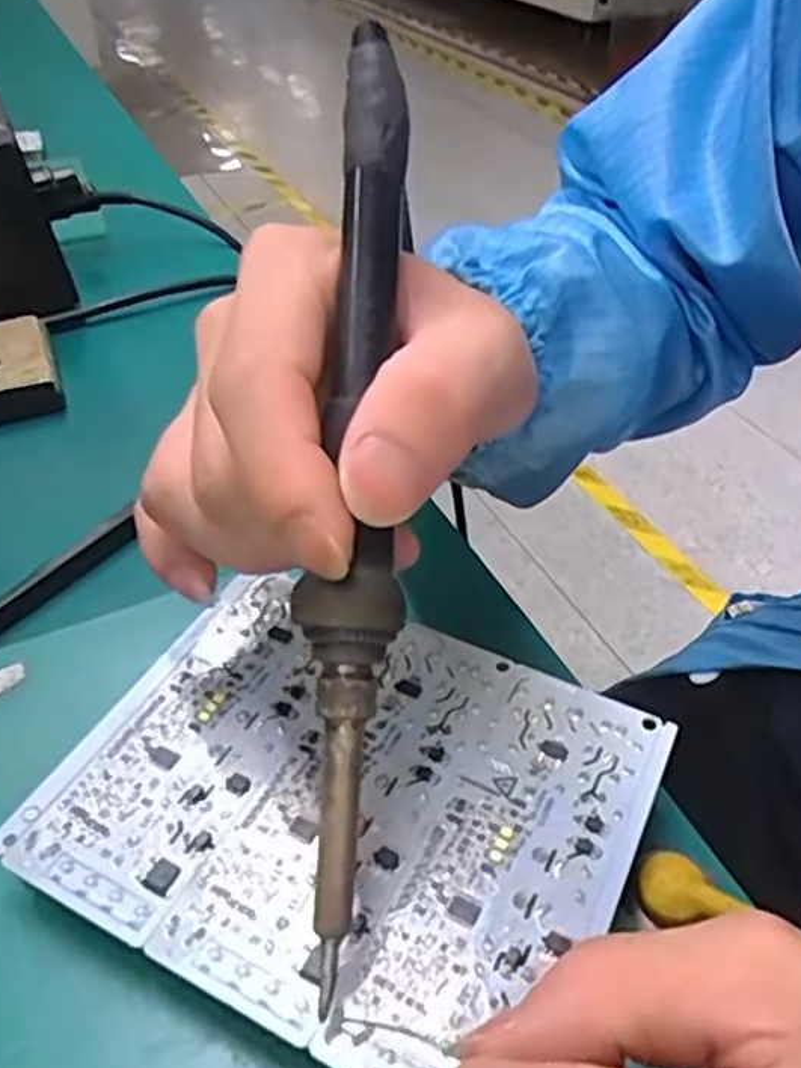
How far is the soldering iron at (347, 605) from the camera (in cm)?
17.7
